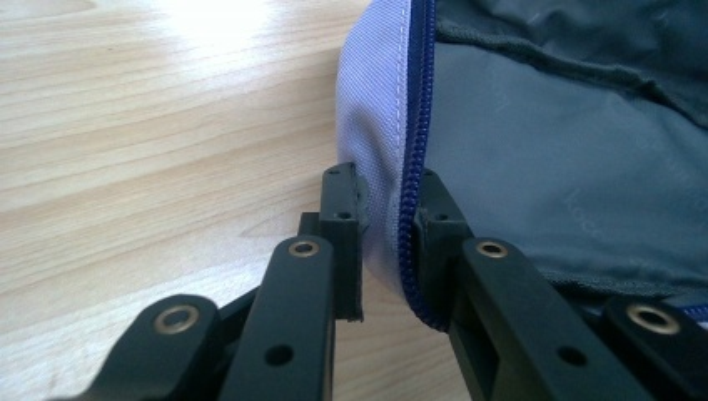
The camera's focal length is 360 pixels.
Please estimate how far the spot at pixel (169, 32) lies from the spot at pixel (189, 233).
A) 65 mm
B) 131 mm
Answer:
B
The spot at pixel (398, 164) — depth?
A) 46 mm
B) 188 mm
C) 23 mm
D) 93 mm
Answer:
D
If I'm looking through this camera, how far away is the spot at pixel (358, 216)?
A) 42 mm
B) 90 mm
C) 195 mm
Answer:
B
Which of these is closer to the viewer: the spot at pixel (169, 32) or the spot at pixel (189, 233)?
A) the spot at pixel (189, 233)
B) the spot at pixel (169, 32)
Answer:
A
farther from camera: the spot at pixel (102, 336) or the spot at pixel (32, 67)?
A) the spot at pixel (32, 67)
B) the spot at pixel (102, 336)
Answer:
A
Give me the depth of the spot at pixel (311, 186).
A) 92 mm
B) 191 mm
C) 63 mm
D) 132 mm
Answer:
B
